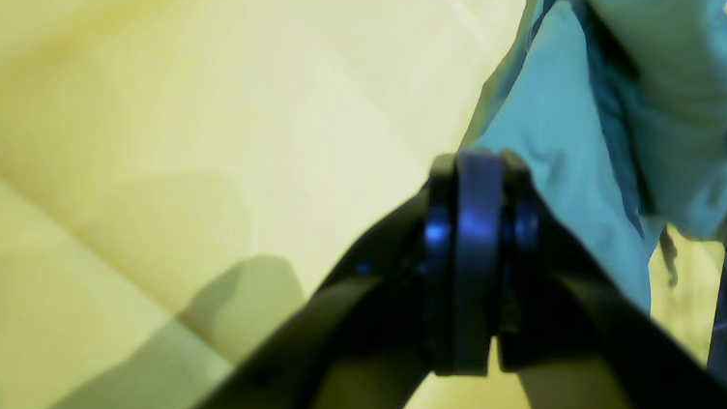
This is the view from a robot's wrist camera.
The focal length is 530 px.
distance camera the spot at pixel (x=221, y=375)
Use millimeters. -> 181 mm
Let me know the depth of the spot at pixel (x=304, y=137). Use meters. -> 0.226 m
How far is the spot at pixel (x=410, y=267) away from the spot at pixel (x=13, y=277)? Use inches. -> 5.0 in
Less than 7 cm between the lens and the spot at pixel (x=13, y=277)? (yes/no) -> No
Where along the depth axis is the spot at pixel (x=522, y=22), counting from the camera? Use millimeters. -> 335 mm
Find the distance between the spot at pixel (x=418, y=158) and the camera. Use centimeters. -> 25.6 cm
